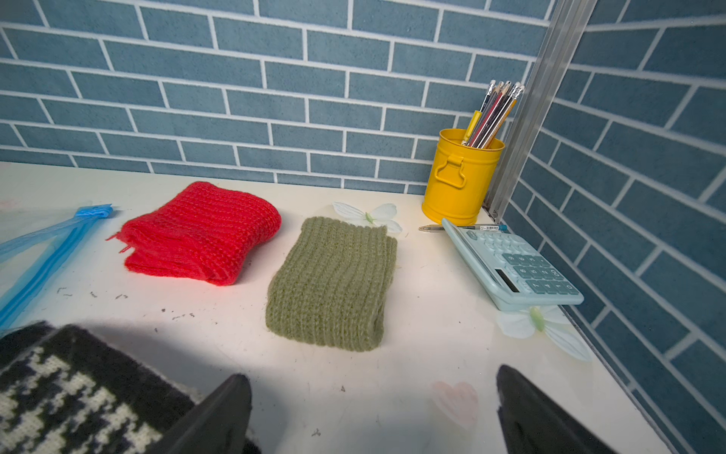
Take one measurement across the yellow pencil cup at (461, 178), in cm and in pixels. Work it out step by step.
Actual span ~ 8.6 cm
Opposite edges: (431, 170), (488, 186)
Span in pixels = sqrt((488 - 431)**2 + (186 - 170)**2) = 59 px
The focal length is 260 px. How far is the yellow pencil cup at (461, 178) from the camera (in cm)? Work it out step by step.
Distance from the camera = focal length * actual span / span in pixels = 260 * 8.6 / 59 = 37.9 cm
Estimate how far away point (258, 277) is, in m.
0.28
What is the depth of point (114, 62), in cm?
37.8
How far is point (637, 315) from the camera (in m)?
0.27
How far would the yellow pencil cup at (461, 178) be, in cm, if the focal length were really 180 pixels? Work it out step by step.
Distance from the camera = focal length * actual span / span in pixels = 180 * 8.6 / 59 = 26.2 cm
